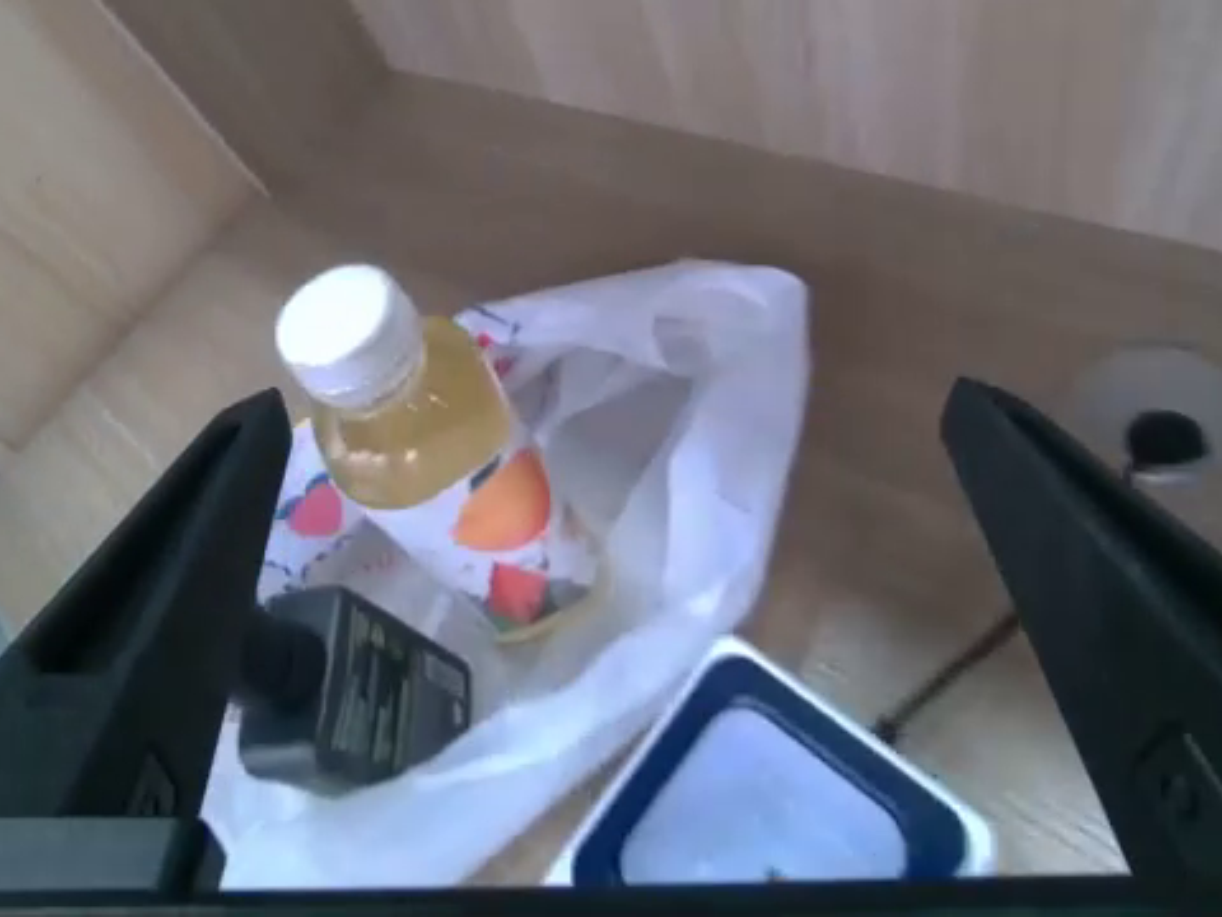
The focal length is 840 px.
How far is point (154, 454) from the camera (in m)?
0.536
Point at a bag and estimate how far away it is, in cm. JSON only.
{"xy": [716, 357], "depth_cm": 35.1}
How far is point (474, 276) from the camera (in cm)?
51.0
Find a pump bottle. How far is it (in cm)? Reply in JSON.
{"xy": [362, 689], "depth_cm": 28.6}
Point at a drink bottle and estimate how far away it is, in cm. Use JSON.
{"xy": [403, 396], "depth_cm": 25.1}
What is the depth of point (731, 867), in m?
0.238
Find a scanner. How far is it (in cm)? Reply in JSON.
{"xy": [780, 790], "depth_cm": 23.7}
